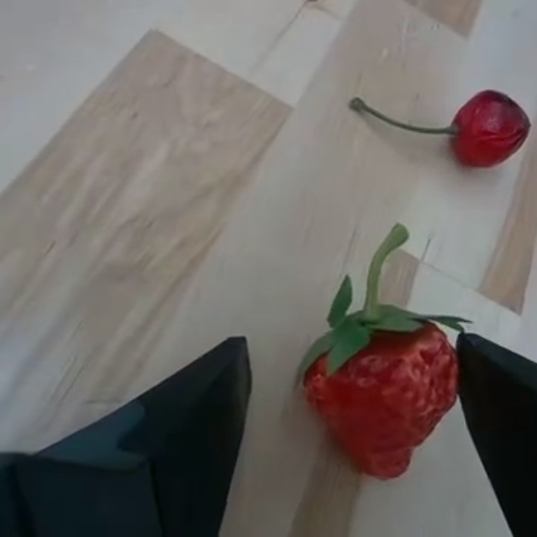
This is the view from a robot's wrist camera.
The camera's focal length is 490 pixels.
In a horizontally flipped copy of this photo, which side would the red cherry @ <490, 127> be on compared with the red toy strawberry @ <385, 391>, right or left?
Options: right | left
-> left
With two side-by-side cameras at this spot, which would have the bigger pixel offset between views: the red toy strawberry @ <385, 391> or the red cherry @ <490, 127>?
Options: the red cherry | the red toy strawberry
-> the red toy strawberry
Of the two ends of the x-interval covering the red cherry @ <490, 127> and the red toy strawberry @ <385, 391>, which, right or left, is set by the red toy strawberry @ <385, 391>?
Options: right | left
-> left
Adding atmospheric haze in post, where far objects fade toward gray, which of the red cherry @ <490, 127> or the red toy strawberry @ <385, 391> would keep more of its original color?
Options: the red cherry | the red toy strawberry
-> the red toy strawberry
